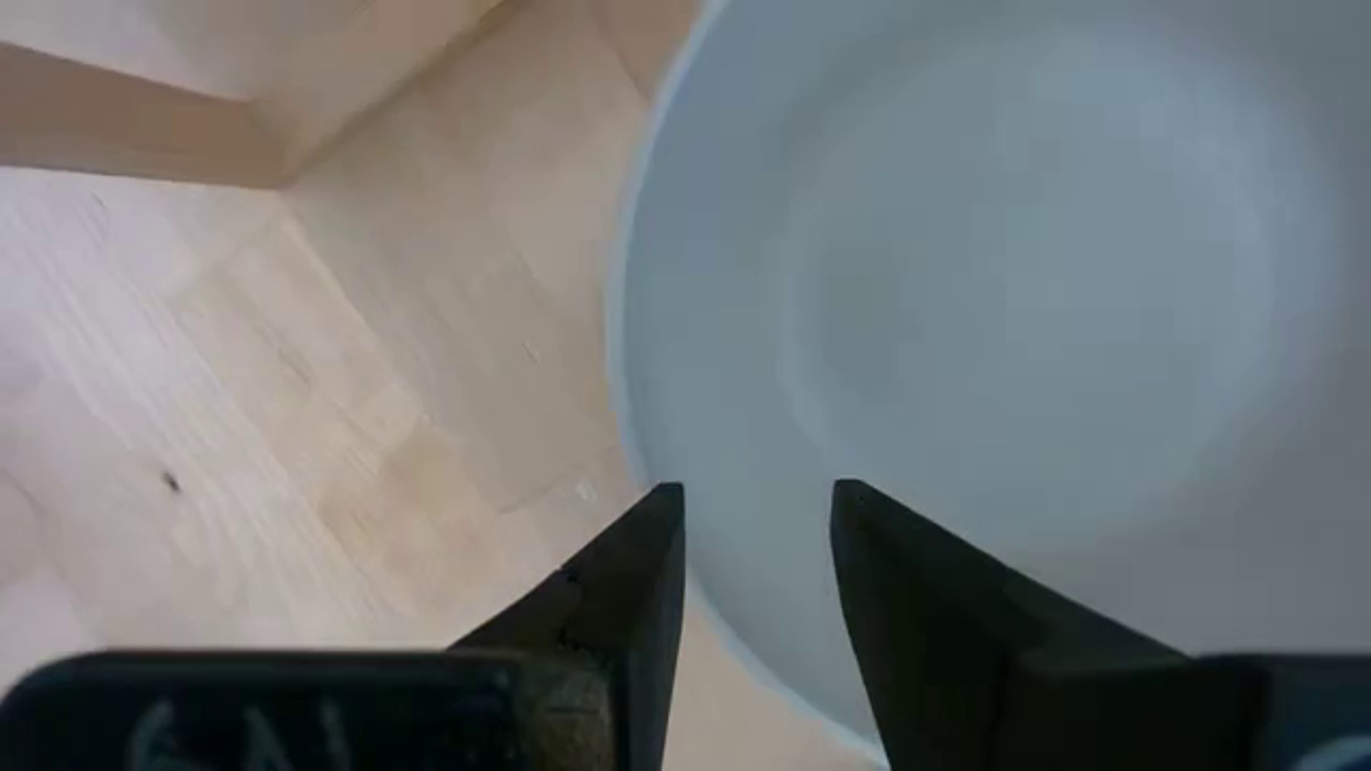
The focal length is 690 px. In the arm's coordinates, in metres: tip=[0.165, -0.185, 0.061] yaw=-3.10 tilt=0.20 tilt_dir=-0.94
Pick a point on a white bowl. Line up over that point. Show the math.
White bowl: at (988, 290)
Going straight down, the gripper lands at: (760, 425)
Gap right in the image ≈ 0.054 m
Gap up in the image ≈ 0.031 m
Image right, in the arm's axes = (cos(yaw), sin(yaw)) = (cos(-3.10), sin(-3.10)) = (-0.999, -0.042)
Image up, in the arm's axes = (-sin(yaw), cos(yaw)) = (0.042, -0.999)
Move = gap right × image right + gap up × image up = 0.054 × (-0.999, -0.042) + 0.031 × (0.042, -0.999) = (-0.053, -0.033) m
Target = tip + move = (0.165, -0.185) + (-0.053, -0.033) = (0.112, -0.218) m
Distance to move = √((-0.053)² + (-0.033)²) = 0.062 m
Lined up already (within 0.02 m)? 0.062 ≥ 0.02, so no
